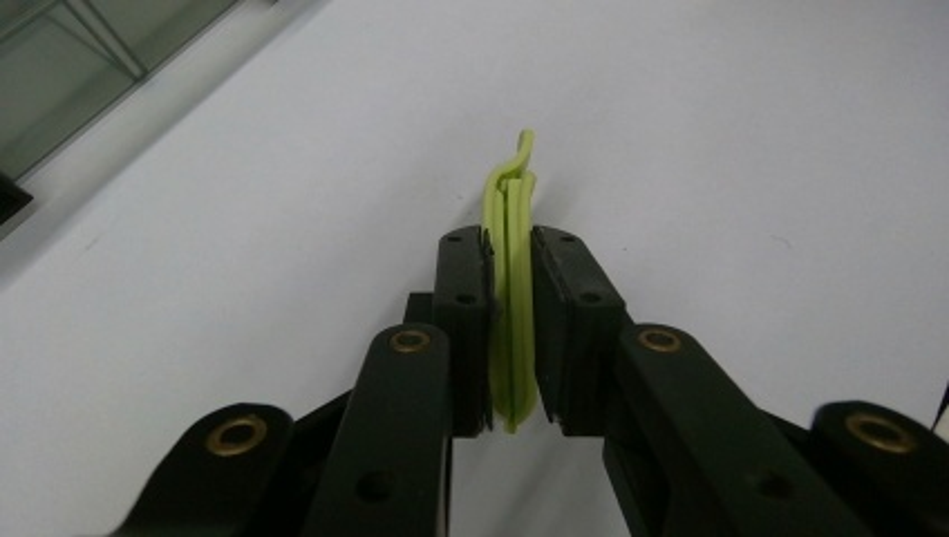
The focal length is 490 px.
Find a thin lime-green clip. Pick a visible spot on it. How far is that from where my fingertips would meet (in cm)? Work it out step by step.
Where the fingertips would meet: pixel (518, 277), depth ~ 11.2 cm
Thin lime-green clip: pixel (509, 186), depth ~ 9.9 cm
Forward = object depth - fingertip depth = 9.9 - 11.2 = -1.3 cm
Right of the fingertips ~ -0.3 cm
Down from the fingertips ~ -1.9 cm
Straight-line distance = sqrt(forward**2 + right**2 + down**2) = sqrt((-1.3)**2 + (-0.3)**2 + (-1.9)**2) = 2.3 cm
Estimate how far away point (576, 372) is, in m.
0.080
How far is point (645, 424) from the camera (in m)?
0.064
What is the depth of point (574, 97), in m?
0.148
